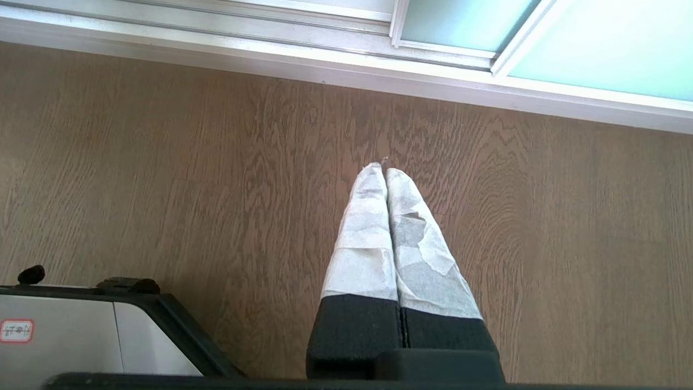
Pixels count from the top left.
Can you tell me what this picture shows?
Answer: A black gripper with pale tape wrapped around its fingertips points over a brown wood-grain floor, with a white frame holding frosted panels at the top and part of a silver and black object at the lower left.
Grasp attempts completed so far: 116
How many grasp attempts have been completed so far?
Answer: 116 grasp attempts
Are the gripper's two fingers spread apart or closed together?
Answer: The two fingers are closed together.
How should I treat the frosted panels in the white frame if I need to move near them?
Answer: Go gently and avoid knocking them.
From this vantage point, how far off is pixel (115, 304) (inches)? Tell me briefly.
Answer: Close to 14.7 in.
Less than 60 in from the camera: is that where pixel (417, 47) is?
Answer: yes
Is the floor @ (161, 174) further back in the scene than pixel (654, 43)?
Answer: yes
